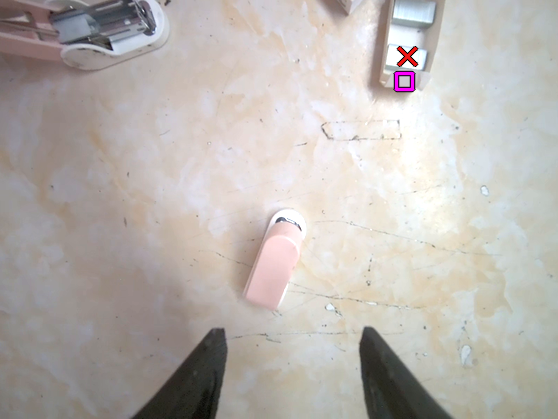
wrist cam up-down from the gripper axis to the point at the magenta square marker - 8.7 centimetres up
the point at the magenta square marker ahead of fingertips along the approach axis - 10.6 centimetres
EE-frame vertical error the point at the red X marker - 10.1 centimetres up
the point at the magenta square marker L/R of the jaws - right
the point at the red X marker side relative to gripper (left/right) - right
